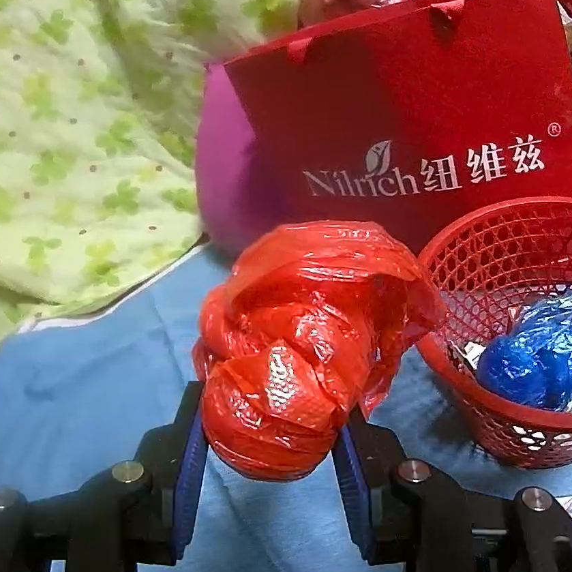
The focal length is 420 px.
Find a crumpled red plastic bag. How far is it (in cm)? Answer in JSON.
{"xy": [298, 343], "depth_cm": 9.2}
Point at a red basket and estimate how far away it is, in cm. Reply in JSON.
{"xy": [502, 241], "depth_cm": 34.8}
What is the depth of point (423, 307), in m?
0.114
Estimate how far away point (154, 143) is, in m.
1.038
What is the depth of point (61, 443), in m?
0.553
